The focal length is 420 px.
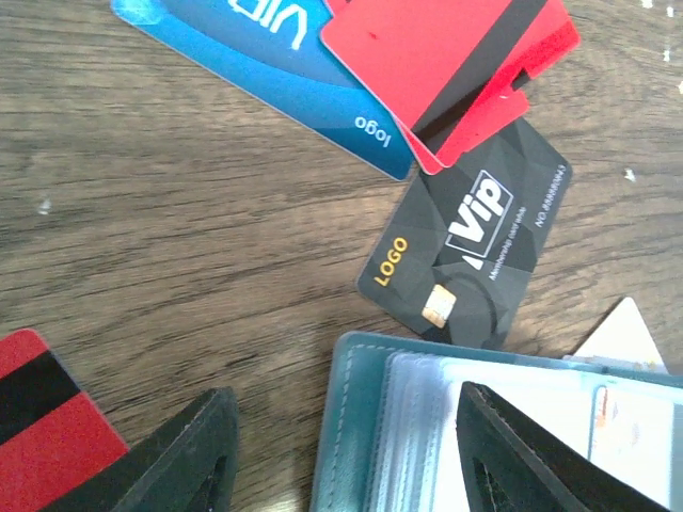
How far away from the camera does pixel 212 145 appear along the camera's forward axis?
0.103 metres

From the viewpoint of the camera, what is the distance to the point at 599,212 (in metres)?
0.158

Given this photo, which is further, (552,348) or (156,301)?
(552,348)

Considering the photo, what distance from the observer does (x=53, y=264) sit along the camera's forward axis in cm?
8.7

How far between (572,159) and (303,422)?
133 mm

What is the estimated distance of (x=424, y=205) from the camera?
0.412ft

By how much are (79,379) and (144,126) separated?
0.190 ft

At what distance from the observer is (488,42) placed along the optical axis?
139mm

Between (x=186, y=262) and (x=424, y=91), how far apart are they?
0.085 metres

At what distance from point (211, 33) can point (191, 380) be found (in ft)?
0.280

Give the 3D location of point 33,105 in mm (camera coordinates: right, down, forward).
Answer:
(-67, -33, 88)

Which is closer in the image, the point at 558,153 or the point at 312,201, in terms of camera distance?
the point at 312,201

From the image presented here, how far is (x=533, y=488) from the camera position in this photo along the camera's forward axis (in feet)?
0.200

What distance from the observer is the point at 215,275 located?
100mm

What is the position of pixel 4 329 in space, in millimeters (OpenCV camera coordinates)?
(-68, 14, 83)

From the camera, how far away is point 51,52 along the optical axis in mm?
91

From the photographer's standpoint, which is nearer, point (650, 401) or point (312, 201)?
point (312, 201)

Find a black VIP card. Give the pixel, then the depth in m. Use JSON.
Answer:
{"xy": [470, 251], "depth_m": 0.131}

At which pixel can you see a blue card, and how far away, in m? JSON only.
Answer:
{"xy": [289, 64], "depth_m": 0.112}
